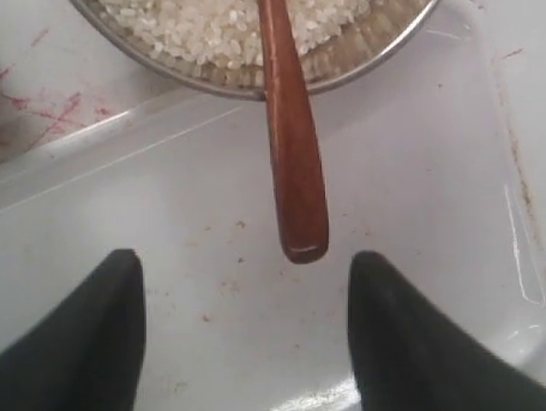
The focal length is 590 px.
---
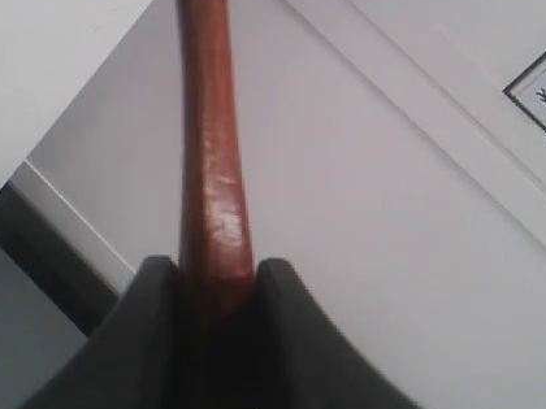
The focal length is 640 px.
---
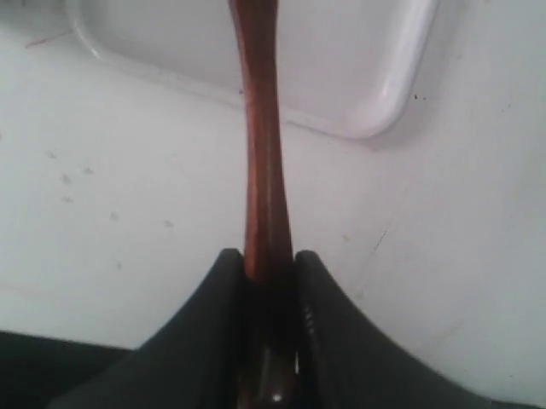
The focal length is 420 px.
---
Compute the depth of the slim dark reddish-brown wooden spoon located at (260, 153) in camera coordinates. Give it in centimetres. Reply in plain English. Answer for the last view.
About 10.7cm.

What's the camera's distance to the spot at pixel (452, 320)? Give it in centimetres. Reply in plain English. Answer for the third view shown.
Roughly 28.5cm.

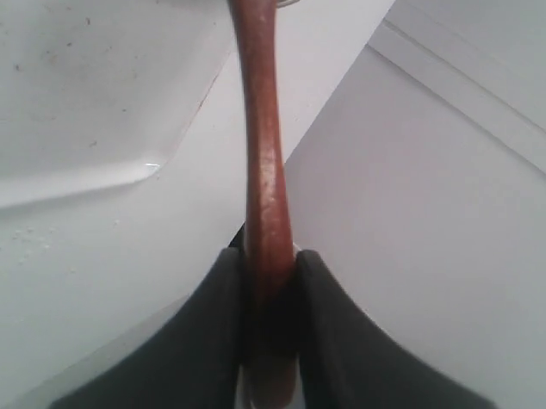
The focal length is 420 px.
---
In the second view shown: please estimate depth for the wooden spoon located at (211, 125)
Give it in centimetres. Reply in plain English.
Roughly 10.9cm.

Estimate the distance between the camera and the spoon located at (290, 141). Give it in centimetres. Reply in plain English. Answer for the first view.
It's about 17.6cm away.

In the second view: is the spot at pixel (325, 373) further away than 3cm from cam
yes

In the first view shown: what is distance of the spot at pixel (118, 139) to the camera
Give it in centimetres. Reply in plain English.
It's about 23.3cm away.

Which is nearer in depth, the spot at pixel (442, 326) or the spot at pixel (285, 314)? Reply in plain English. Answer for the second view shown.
The closer one is the spot at pixel (285, 314).

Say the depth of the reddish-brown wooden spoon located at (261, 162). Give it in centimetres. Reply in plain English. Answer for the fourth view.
The camera is 10.6cm from the reddish-brown wooden spoon located at (261, 162).

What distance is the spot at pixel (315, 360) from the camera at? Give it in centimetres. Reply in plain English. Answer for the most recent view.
The spot at pixel (315, 360) sits about 7.9cm away.

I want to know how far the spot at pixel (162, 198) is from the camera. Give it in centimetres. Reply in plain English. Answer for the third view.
Looks like 25.6cm.

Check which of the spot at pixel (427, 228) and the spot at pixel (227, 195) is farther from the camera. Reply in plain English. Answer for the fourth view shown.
The more distant is the spot at pixel (427, 228).

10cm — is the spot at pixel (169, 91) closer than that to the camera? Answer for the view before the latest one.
no

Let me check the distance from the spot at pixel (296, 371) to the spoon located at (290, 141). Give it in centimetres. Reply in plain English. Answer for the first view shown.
roughly 14.1cm

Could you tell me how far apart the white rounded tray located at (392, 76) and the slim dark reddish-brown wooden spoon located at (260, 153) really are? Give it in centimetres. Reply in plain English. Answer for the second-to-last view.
Best guess: 18.4cm.

